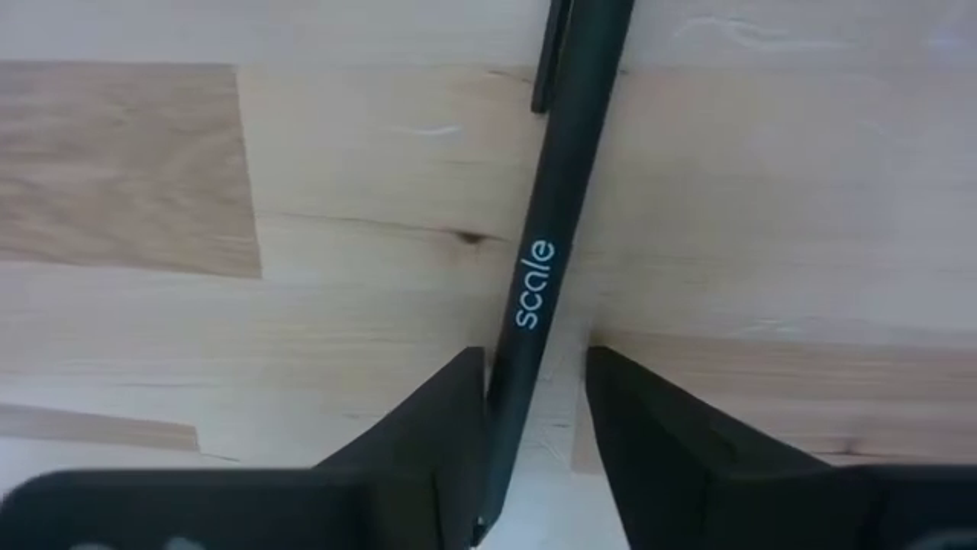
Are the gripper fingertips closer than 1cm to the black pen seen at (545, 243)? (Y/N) N
